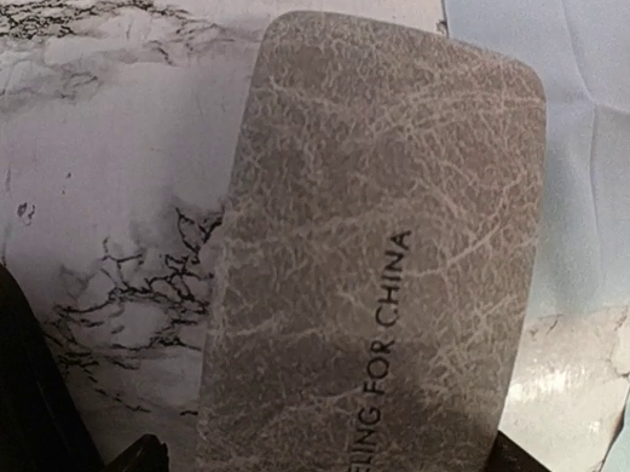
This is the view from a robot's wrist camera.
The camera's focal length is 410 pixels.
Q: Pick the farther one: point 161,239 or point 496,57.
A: Point 161,239.
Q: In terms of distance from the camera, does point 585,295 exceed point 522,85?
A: Yes.
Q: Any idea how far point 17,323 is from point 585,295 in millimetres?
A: 172 millimetres.
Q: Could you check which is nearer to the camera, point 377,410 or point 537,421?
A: Point 377,410.
